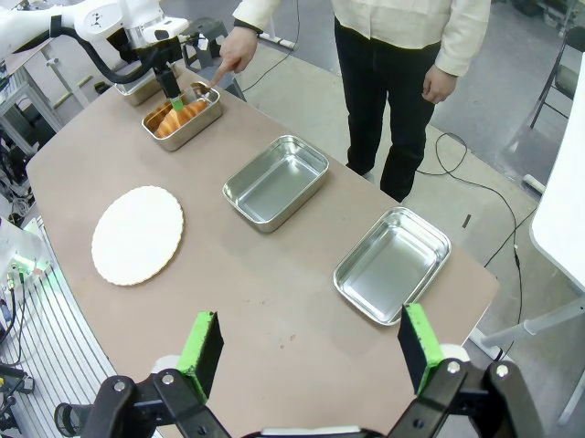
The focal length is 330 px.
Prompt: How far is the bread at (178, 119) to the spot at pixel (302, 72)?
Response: about 172 centimeters

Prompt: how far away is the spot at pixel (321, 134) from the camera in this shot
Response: about 188 centimeters

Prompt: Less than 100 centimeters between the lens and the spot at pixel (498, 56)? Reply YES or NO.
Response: NO

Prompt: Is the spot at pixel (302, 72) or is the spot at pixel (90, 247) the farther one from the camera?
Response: the spot at pixel (302, 72)

